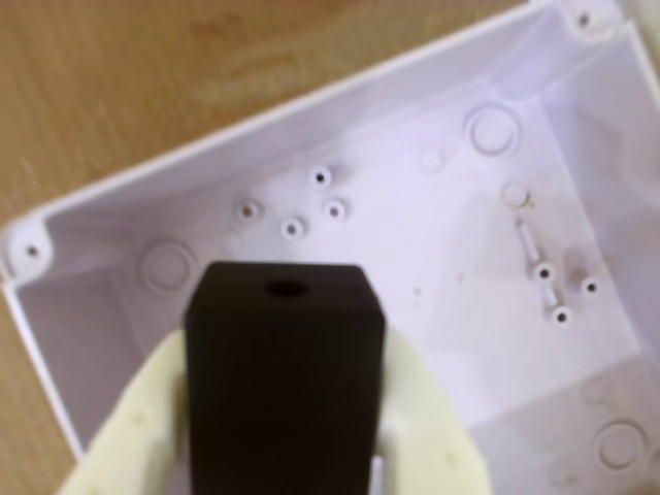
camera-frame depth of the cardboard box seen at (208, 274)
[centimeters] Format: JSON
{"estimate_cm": null}
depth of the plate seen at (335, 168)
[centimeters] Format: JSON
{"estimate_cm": null}
